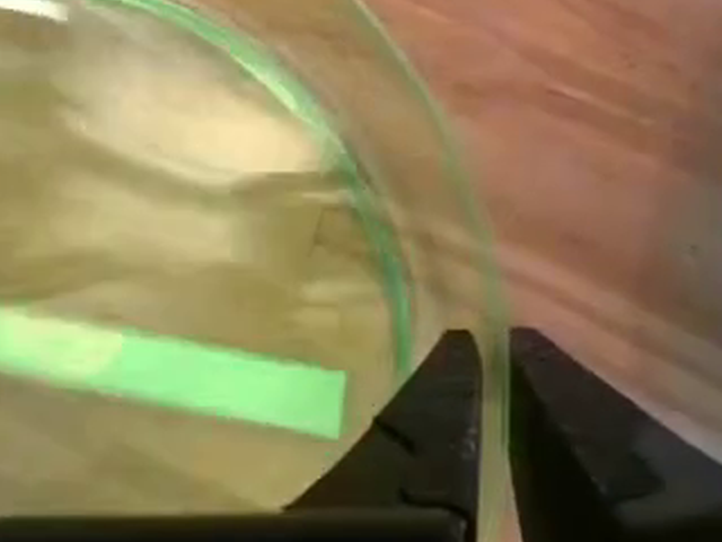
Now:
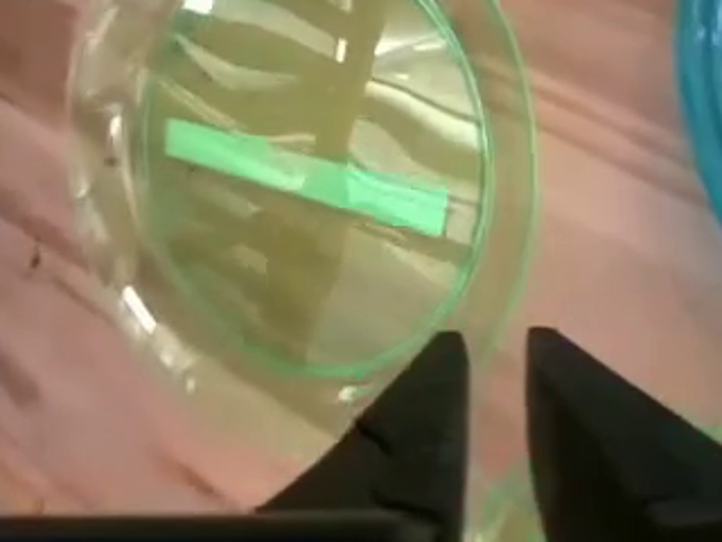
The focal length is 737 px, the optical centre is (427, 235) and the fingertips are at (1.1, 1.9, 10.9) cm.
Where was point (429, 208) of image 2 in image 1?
[319, 396]
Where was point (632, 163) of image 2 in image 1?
[633, 374]
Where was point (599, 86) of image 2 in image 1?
[579, 262]
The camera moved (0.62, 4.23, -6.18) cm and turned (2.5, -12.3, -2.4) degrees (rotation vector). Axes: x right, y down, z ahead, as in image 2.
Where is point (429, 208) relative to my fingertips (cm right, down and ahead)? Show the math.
Match in image 1: (319, 396)
Lens distortion: small
Without the rotation = (319, 396) rotated by (-2.5, 12.3, 2.4) degrees = (470, 427)
Parallax in y = 427 - 208 = 219 px
Pixels from centre = 427 - 235 = 192 px
Depth = (focal length * move down - pixels from centre * move ahead) / parallax = (737 * 4.23 - 192 * (-6.18)) / 219 = (3117.51 - (-1186.56)) / 219 = 4304.07 / 219 = 19.7 cm
Right of the camera = (x - centre x) * depth / focal length = (429 - 427) * 19.7 / 737 = 0.1 cm
Down from the camera = (y - centre y) * depth / focal length = (208 - 235) * 19.7 / 737 = -0.7 cm
Offset = (right, down, depth) - fingertips = (0.1, -0.7, 19.7) - (1.1, 1.9, 10.9) = (-1.0, -2.6, 8.8) cm
Between the fingers? no
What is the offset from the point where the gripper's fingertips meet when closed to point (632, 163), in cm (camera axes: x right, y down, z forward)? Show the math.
Match in image 1: (633, 374)
Lens distortion: small
Without the rotation = (633, 374) rotated by (-2.5, 12.3, 2.4) degrees = (813, 435)
Parallax in y = 435 - 163 = 272 px
Pixels from centre = 435 - 235 = 200 px
Depth = (focal length * move down - pixels from centre * move ahead) / parallax = (737 * 4.23 - 200 * (-6.18)) / 272 = (3117.51 - (-1236)) / 272 = 4353.51 / 272 = 16.0 cm
Right of the camera = (x - centre x) * depth / focal length = (632 - 427) * 16.0 / 737 = 4.5 cm
Down from the camera = (y - centre y) * depth / focal length = (163 - 235) * 16.0 / 737 = -1.6 cm
Offset = (right, down, depth) - fingertips = (4.5, -1.6, 16.0) - (1.1, 1.9, 10.9) = (3.4, -3.5, 5.1) cm
Between the fingers? no
